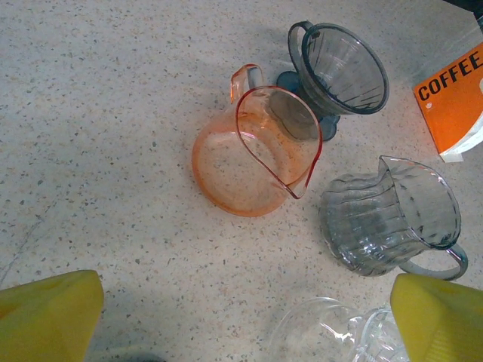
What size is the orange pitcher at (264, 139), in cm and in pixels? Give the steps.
True size ≈ 11.7 cm
Opposite edges: (224, 210), (291, 93)
Apparent size = √((291 − 224)² + (210 − 93)²) = 135 px
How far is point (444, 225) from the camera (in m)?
0.264
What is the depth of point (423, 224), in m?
0.289
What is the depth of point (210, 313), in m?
0.241
